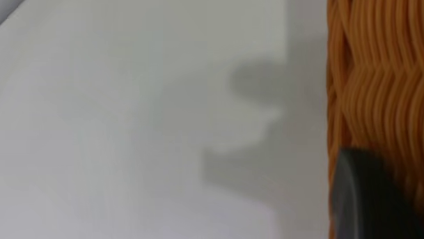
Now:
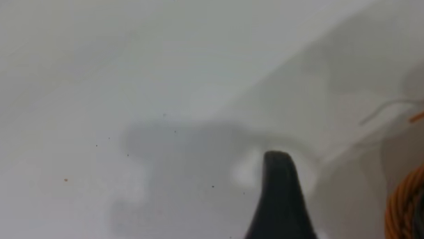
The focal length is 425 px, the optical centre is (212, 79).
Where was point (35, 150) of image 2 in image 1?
[106, 138]
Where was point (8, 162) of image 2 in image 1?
[84, 151]
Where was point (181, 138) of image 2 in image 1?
[244, 114]
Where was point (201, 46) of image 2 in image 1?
[255, 12]
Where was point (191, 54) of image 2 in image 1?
[244, 22]
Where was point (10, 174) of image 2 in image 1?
[87, 163]
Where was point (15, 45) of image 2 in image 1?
[74, 38]
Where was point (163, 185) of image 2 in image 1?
[231, 164]
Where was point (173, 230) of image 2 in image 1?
[246, 208]
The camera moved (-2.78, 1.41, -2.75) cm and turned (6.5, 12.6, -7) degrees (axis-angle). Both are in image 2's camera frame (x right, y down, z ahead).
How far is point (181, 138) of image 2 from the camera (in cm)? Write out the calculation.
In image 1: (244, 114)
Lens distortion: small
With the camera's turn undone = (244, 114) rotated by (-6.5, -12.6, 7) degrees = (142, 162)
Shift in x = 142 − 181 = -39 px
Pixels from centre = 142 − 212 = -70 px
Depth = (focal length × move right − pixels from centre × move ahead) / shift = (425 × (-2.78) − (-70) × (-2.75)) / (-39) = (-1181.5 − 192.5) / (-39) = -1374 / (-39) = 35.2 cm
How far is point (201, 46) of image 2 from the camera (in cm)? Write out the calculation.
In image 1: (255, 12)
Lens distortion: small
With the camera's turn undone = (255, 12) rotated by (-6.5, -12.6, 7) degrees = (166, 61)
Shift in x = 166 − 201 = -35 px
Pixels from centre = 166 − 212 = -46 px
Depth = (focal length × move right − pixels from centre × move ahead) / shift = (425 × (-2.78) − (-46) × (-2.75)) / (-35) = (-1181.5 − 126.5) / (-35) = -1308 / (-35) = 37.4 cm
